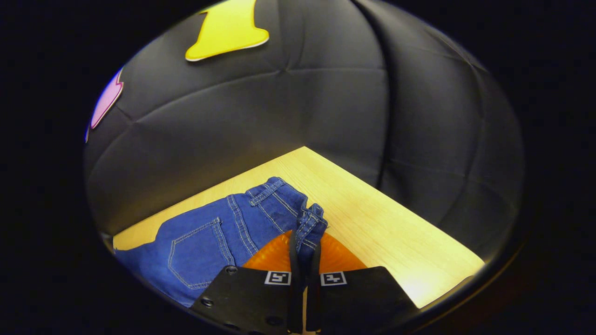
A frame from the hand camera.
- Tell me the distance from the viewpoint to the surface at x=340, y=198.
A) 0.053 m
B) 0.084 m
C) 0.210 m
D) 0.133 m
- C) 0.210 m
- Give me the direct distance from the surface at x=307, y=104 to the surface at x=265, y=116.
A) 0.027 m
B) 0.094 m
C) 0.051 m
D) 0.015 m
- B) 0.094 m
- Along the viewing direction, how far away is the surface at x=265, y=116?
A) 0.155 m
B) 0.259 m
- B) 0.259 m
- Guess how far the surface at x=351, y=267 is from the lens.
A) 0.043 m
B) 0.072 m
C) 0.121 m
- B) 0.072 m
